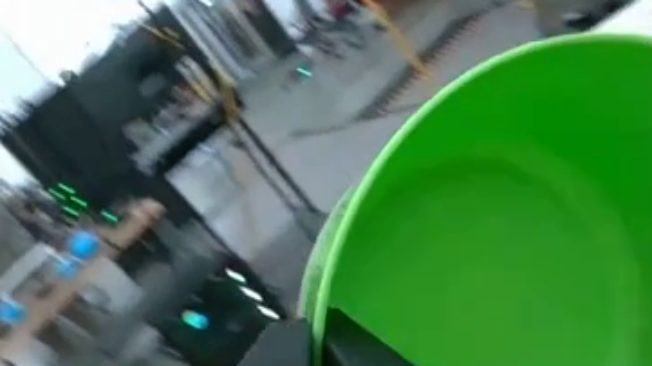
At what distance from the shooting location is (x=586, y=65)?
0.139 meters

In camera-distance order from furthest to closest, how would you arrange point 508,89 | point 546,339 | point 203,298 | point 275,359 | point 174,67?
1. point 174,67
2. point 203,298
3. point 546,339
4. point 508,89
5. point 275,359

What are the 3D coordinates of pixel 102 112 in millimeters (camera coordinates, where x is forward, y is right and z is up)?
(2621, -1036, 327)

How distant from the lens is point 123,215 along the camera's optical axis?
2737 millimetres

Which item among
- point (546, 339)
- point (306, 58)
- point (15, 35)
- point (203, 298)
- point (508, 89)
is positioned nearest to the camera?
point (508, 89)

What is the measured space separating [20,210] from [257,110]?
2257 millimetres

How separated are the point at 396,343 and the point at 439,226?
33 mm

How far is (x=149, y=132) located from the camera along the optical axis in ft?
8.917

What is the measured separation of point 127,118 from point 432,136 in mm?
2713

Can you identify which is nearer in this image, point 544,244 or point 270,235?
point 544,244

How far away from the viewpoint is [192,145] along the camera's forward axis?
2762 mm

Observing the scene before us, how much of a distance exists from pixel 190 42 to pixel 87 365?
5.026 feet

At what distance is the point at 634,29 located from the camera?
0.533 metres

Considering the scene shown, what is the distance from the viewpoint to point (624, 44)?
0.444 ft

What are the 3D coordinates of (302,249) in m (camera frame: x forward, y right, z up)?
(3.251, -0.140, -0.373)

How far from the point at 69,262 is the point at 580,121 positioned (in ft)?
8.803

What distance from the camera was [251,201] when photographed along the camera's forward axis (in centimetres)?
338.9

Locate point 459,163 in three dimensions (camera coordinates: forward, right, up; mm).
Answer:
(156, 33, 5)

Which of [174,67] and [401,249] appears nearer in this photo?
[401,249]

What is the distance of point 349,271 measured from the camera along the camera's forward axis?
0.475ft

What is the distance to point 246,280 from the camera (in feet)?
8.350

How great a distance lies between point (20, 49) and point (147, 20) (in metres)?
1.165
